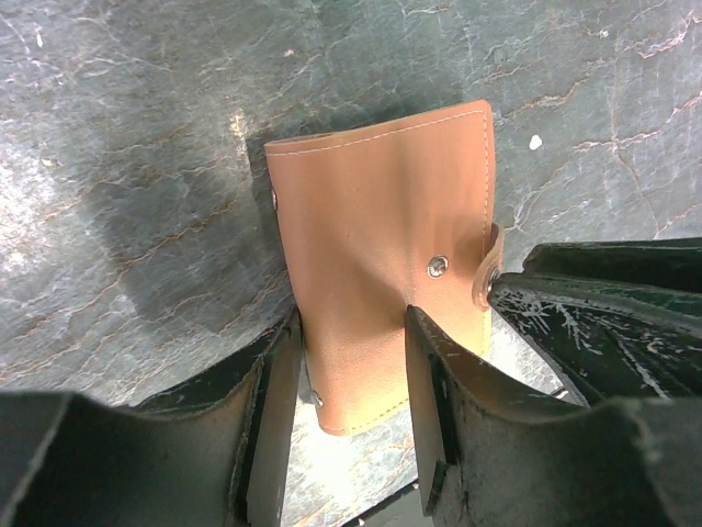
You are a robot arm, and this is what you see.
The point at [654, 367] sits 4.1 inches from the camera.
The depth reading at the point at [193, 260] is 5.1 inches.
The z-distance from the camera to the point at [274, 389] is 3.8 inches.
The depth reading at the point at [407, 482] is 8.4 inches.
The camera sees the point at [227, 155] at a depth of 4.9 inches.
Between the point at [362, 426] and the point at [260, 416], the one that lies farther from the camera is the point at [362, 426].
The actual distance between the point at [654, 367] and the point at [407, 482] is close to 5.7 inches.
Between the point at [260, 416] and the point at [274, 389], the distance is 0.5 inches.
